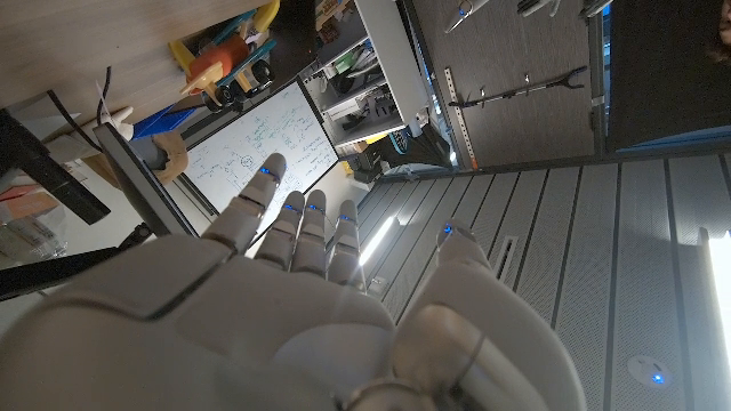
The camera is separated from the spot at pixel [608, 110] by 1.42 m.
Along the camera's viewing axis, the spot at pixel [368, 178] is 2.50 m out.
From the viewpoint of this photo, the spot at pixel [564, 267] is 1.27 m away.
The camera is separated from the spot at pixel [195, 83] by 0.55 m.
